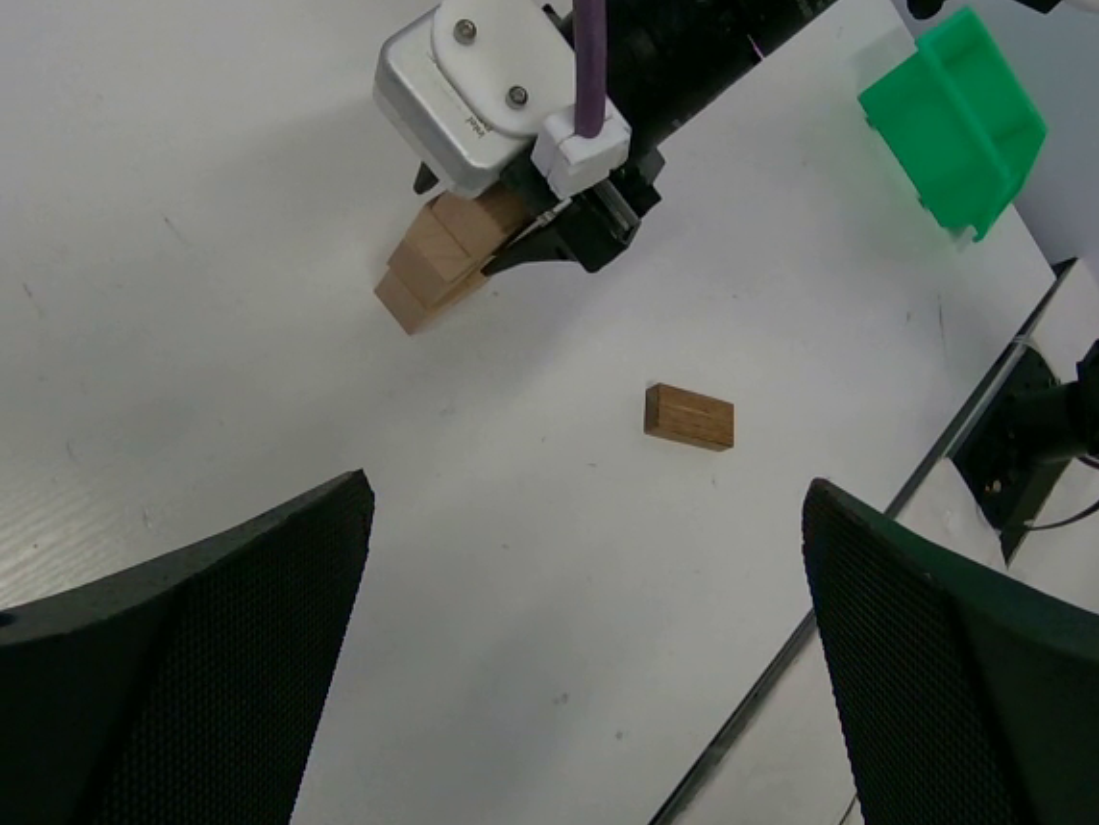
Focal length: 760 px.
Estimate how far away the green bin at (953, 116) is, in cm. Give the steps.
True span ≈ 15.4 cm
Edge pixels: (914, 54), (1010, 201)
Apparent span = √((1010 − 914)² + (201 − 54)²) = 176 px
Depth = focal length × true span ÷ apparent span = 760 × 15.4 ÷ 176 = 66.5 cm
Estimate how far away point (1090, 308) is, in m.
0.808
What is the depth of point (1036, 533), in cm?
66.6
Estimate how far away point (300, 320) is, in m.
0.368
